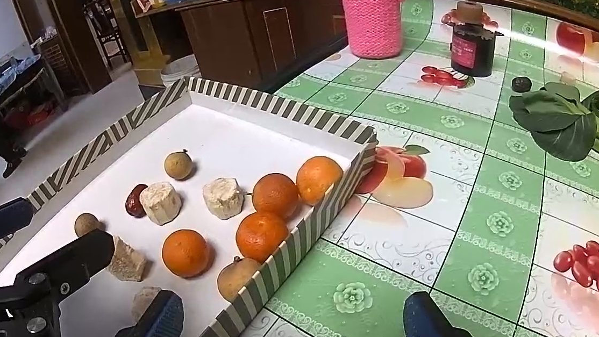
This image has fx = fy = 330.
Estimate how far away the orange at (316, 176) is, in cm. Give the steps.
Physical size ~ 3.1 cm
Edge pixels: (300, 194), (332, 160)
Apparent size = sqrt((332 - 300)**2 + (194 - 160)**2) = 47 px
Depth = focal length * physical size / apparent size = 330 * 3.1 / 47 = 21.8 cm
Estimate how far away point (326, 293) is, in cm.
18.8
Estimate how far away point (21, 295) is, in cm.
8.0
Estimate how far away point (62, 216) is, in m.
0.256
